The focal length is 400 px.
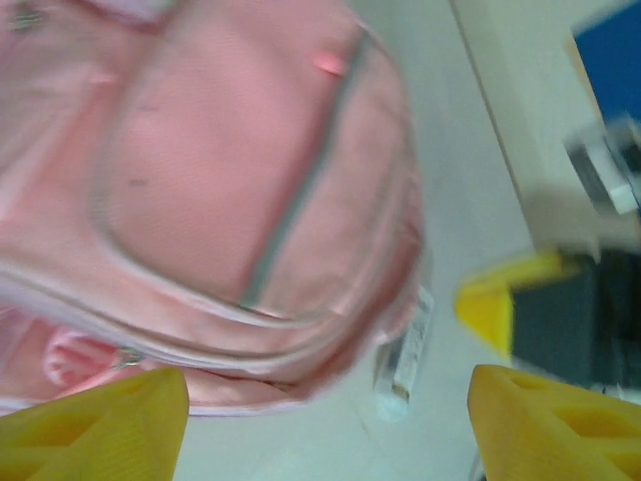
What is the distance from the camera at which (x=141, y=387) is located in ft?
0.261

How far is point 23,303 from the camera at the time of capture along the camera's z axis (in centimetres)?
16.0

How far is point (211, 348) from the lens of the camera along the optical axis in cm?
19.6

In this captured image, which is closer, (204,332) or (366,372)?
(204,332)

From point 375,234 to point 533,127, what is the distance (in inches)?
21.07

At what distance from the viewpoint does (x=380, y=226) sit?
0.260m

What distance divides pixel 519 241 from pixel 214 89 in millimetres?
536

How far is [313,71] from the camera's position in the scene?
9.72 inches

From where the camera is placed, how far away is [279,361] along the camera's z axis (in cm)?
22.7

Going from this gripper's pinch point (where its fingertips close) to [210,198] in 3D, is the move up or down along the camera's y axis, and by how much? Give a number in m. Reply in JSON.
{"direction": "up", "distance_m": 0.055}

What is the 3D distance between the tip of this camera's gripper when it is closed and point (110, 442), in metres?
0.047

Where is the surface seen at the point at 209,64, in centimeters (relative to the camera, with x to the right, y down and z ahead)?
(-5.8, -9.1, 20.3)

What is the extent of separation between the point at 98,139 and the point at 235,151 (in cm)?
6.3

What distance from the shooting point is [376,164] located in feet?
0.869

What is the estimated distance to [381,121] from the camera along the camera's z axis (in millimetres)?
274

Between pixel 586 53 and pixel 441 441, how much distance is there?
1.902 feet

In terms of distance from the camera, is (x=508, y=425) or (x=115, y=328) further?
(x=115, y=328)

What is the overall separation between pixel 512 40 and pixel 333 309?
2.068ft

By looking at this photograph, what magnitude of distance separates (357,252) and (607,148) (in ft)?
0.456

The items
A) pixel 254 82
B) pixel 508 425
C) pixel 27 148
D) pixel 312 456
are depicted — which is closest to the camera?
pixel 508 425

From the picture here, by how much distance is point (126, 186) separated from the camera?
0.173 m

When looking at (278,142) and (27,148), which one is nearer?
(27,148)

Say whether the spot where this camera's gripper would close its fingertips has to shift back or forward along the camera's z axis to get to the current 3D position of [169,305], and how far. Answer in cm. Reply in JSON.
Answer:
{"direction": "forward", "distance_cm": 8.6}

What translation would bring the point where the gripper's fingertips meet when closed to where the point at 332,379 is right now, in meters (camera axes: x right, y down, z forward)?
(0.005, 0.055, 0.160)

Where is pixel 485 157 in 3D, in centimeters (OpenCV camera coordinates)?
(24.8, -12.4, 59.3)

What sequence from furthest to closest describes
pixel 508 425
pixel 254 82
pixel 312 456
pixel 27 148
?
pixel 312 456 → pixel 254 82 → pixel 27 148 → pixel 508 425

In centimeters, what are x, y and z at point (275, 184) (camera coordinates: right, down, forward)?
(-2.5, -3.0, 21.7)
